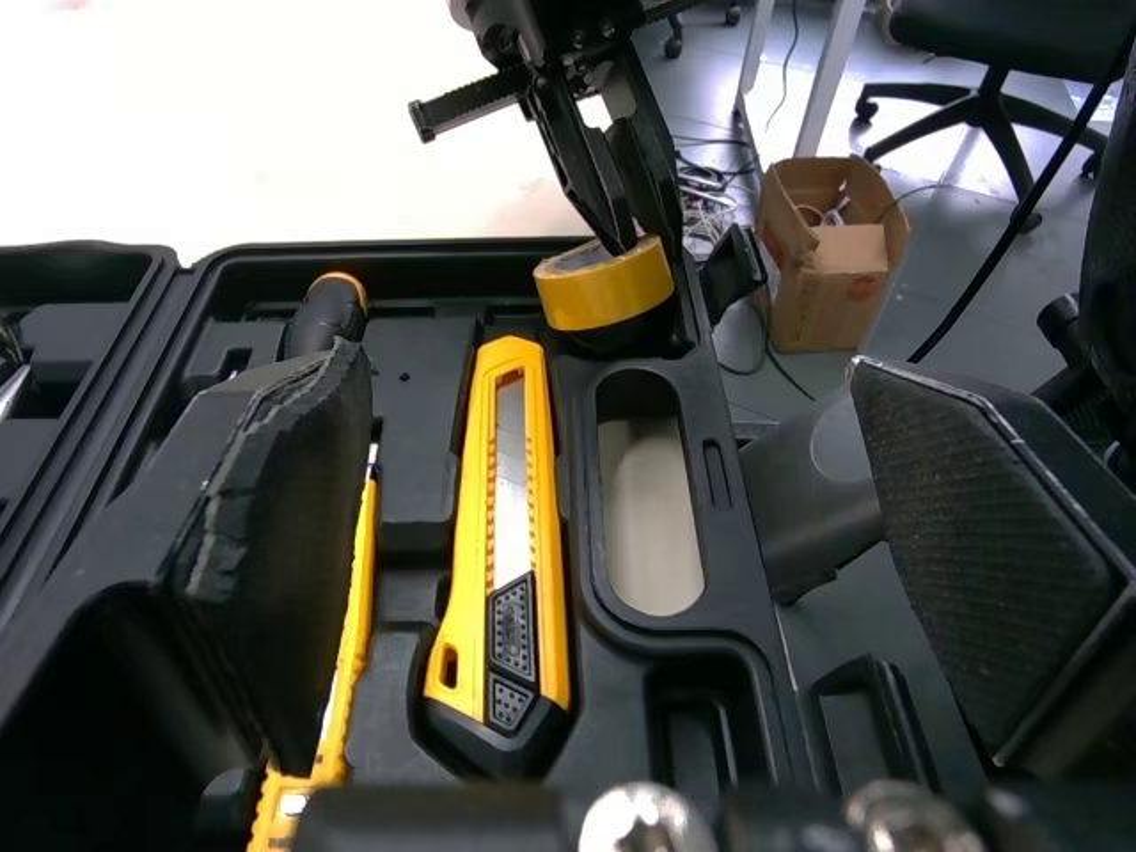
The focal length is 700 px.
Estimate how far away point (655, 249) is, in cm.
23.9
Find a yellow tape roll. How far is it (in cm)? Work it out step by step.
Location: (590, 288)
Endpoints: (542, 300), (667, 264)
Span in pixels = √((667 − 542)² + (300 − 264)²) = 130 px
Actual span ≈ 4.5 cm
Depth = focal length × actual span / span in pixels = 700 × 4.5 / 130 = 24.2 cm
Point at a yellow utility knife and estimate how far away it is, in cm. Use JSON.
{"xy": [499, 691], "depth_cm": 16.8}
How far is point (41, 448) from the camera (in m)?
0.216
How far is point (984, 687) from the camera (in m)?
0.071
